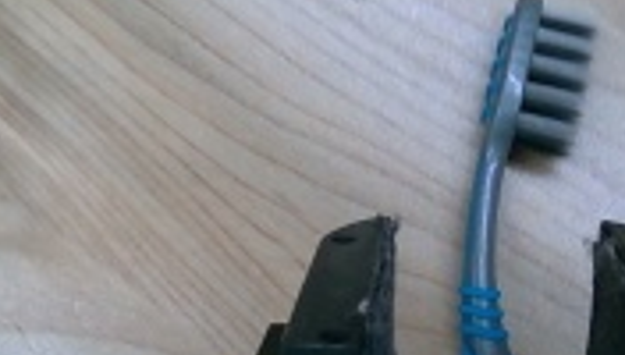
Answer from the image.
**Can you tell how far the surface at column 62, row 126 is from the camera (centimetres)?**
15.7 centimeters

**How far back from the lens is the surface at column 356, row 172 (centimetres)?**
14.9 centimeters

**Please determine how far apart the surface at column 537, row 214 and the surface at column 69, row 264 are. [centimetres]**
8.9 centimeters

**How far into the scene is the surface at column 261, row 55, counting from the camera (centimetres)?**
15.6 centimeters

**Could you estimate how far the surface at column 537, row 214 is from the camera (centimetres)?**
14.4 centimeters

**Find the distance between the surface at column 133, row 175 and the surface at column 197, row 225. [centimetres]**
1.6 centimeters

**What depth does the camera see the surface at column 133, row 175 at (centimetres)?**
15.4 centimeters

